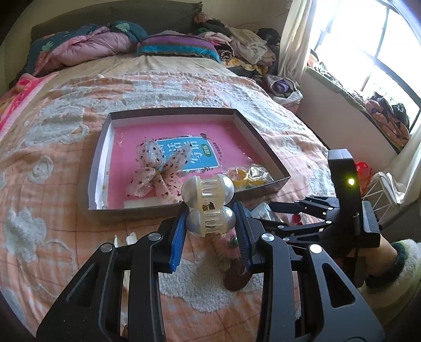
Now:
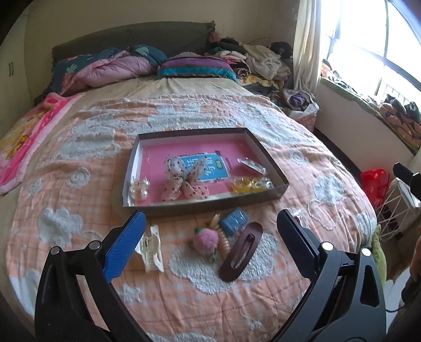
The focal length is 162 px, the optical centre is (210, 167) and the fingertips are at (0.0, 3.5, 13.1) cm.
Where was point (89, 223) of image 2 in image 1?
[52, 229]
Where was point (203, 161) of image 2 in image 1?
[184, 149]
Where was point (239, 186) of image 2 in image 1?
[234, 179]
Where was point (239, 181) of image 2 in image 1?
[232, 172]
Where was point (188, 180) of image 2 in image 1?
[163, 172]
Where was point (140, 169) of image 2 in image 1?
[111, 155]
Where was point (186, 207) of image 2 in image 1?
[170, 208]
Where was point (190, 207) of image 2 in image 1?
[175, 207]
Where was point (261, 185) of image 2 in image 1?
[258, 177]
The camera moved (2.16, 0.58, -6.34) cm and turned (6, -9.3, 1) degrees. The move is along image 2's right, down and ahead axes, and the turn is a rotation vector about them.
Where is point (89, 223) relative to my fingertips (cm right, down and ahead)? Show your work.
In image 1: (52, 229)
Lens distortion: too large to triangulate
Depth by eye: about 21.9 cm
Right of the camera: about -21.8 cm
Down from the camera: about 10.0 cm
From the fingertips = (right, down, depth) - fingertips = (-21.8, 10.0, 21.9) - (0.0, 3.5, 13.1) = (-21.8, 6.5, 8.8) cm
If I closed now, would that point be between the fingertips? no
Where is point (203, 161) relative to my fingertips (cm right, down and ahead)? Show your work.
In image 1: (184, 149)
Lens distortion: small
Corrected for the turn = (184, 149) rotated by (-6, 9.3, -1) degrees = (210, 166)
Shift in x = 210 - 203 = 7 px, too small to triangulate
Depth by eye: about 31.8 cm
Right of the camera = (x - centre x) * depth / focal length = (203 - 210) * 31.8 / 162 = -1.4 cm
Down from the camera = (y - centre y) * depth / focal length = (161 - 167) * 31.8 / 162 = -1.2 cm
From the fingertips = (right, down, depth) - fingertips = (-1.4, -1.2, 31.8) - (0.0, 3.5, 13.1) = (-1.4, -4.7, 18.7) cm
If I closed now, would that point be between the fingertips? no
